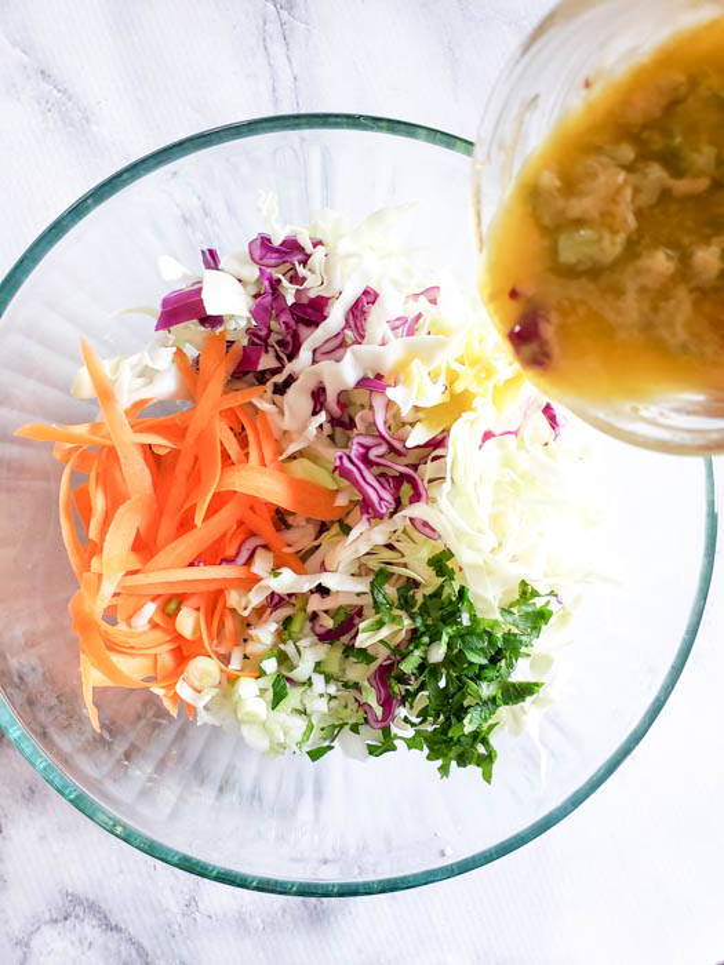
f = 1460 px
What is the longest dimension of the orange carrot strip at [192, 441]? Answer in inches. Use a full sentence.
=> Based on the photo, the length of the orange carrot strip at [192, 441] is estimated at 3.0 inches.
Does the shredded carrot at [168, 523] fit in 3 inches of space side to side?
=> nope
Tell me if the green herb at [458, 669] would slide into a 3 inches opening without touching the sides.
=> yep
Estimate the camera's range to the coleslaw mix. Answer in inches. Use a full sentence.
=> From the lens, the coleslaw mix is about 19.7 inches away.
